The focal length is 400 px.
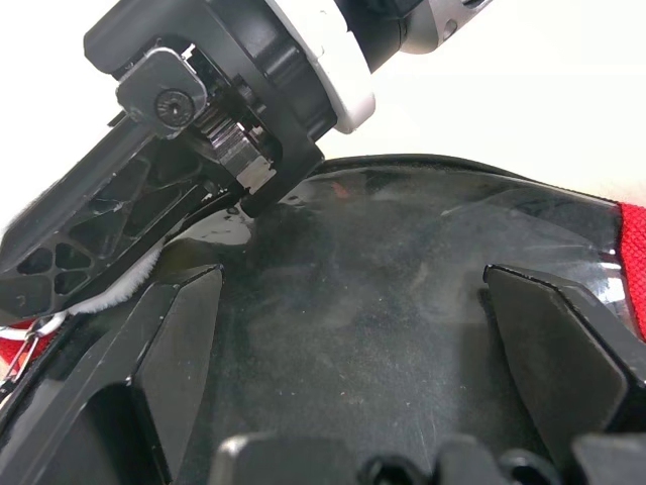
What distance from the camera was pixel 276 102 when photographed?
0.088m

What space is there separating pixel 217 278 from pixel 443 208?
72 millimetres

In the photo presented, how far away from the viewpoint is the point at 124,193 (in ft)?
0.290

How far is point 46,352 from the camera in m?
0.109

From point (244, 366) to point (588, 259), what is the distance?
97mm

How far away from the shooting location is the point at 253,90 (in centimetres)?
8.5

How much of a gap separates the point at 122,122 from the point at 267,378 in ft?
0.228

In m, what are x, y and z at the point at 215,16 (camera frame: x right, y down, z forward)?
(-0.022, -0.046, 0.079)

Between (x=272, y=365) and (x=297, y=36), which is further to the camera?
(x=272, y=365)

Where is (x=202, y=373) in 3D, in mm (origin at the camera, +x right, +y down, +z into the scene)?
(-26, 28, 85)

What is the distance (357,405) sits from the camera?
0.316ft

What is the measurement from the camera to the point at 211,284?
94 millimetres

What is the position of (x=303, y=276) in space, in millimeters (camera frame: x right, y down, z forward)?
(-6, 10, 121)

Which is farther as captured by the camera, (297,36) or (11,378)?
(11,378)

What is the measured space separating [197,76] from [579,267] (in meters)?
0.106

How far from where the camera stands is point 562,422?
0.072 m

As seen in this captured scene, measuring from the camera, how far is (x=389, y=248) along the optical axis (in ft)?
0.399

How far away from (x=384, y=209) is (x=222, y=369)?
0.069m

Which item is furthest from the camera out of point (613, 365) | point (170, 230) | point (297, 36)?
point (170, 230)

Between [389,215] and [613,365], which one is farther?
[389,215]

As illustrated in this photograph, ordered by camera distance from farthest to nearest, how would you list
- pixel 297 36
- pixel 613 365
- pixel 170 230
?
1. pixel 170 230
2. pixel 297 36
3. pixel 613 365

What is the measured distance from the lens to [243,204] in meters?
0.102

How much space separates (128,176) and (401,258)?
0.076 m
